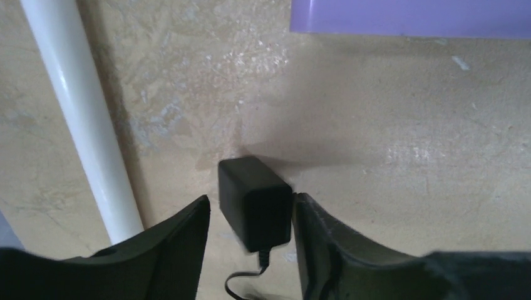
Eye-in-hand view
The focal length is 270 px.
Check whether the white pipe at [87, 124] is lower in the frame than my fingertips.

no

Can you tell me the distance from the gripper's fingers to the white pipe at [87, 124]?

120 mm

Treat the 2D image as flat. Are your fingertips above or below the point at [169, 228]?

above

